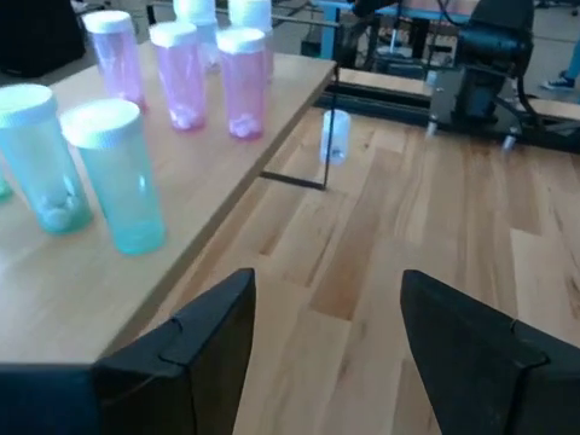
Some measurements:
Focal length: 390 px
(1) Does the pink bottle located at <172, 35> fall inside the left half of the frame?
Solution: yes
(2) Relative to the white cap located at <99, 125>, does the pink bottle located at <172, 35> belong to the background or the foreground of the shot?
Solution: the background
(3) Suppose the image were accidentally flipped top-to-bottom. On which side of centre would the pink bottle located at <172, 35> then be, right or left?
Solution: left
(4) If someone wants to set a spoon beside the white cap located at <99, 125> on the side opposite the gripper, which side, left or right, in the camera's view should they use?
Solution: left
